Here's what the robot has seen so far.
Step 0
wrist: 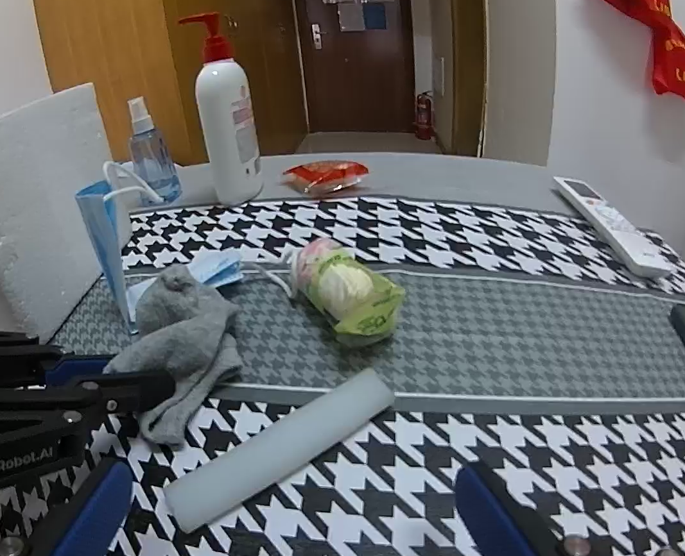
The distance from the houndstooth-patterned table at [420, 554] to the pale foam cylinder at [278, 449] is 3 in.
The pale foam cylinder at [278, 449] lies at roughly 6 in from the camera.
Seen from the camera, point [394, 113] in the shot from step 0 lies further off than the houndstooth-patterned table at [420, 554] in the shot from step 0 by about 136 in.
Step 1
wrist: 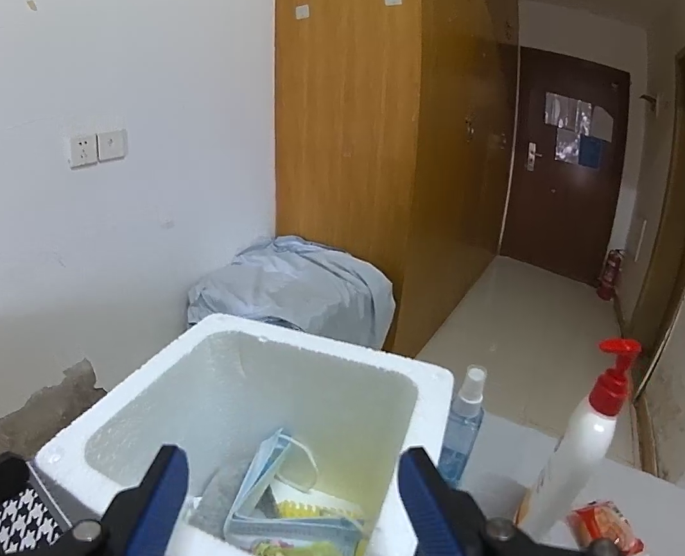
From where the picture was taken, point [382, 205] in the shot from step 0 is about 14 in away.
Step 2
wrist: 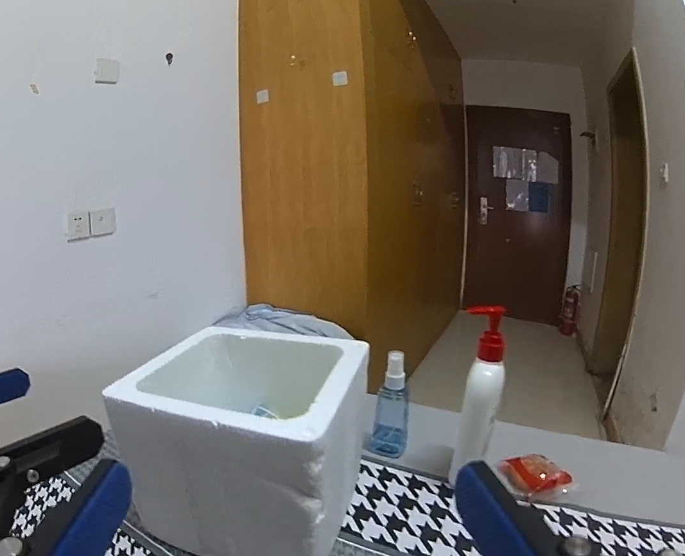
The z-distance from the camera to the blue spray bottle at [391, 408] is 17 in.
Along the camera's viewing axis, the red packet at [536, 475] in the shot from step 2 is 14 in out.
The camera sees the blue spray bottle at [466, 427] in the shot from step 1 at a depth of 12 in.
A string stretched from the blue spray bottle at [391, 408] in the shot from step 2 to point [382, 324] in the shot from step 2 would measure 52 in.
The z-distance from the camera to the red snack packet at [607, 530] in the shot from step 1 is 10 in.
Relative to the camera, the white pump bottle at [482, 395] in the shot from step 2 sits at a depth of 14 in.
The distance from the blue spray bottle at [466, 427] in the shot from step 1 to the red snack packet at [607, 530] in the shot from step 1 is 7 in.
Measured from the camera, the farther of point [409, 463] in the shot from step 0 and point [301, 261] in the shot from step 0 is point [301, 261] in the shot from step 0.
